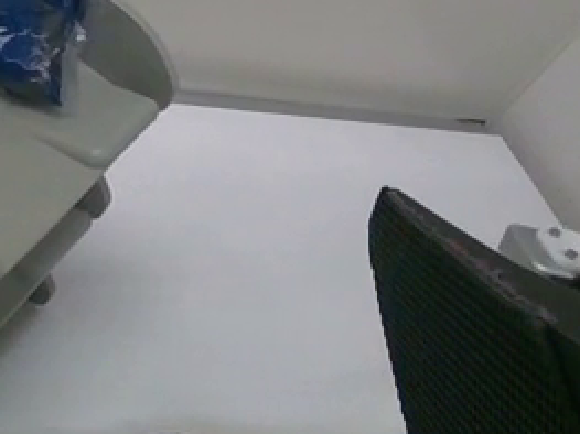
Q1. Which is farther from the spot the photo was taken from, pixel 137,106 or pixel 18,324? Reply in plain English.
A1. Pixel 18,324 sits farther back.

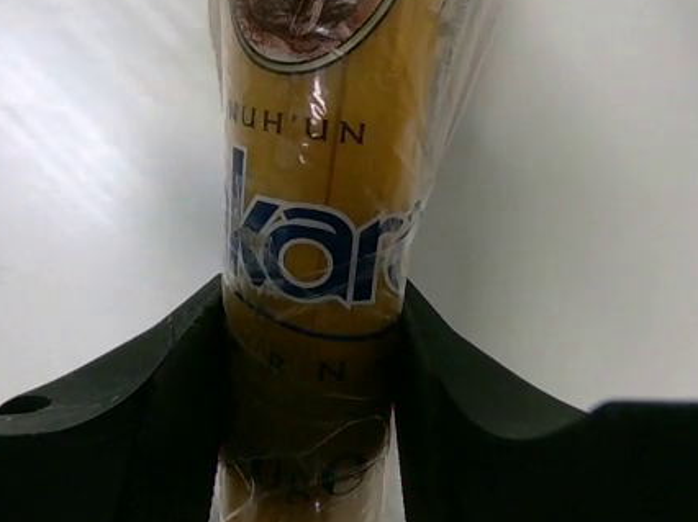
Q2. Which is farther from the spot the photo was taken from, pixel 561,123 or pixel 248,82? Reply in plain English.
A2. Pixel 561,123 sits farther back.

